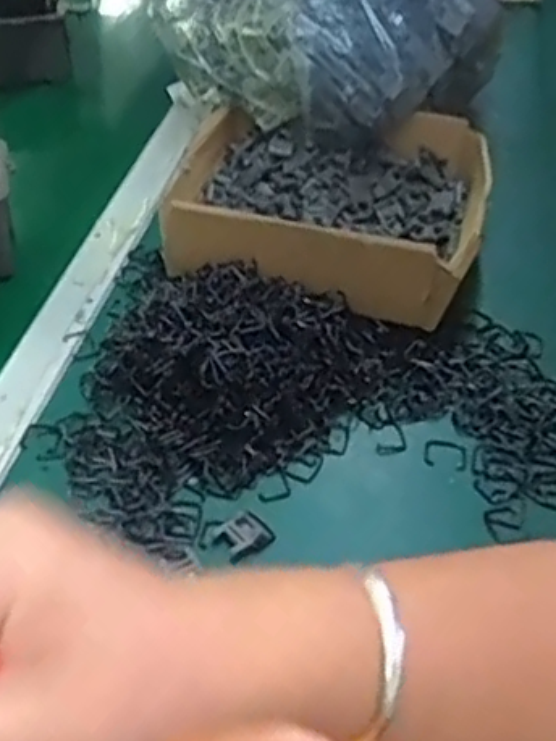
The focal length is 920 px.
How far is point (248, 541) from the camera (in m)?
0.527
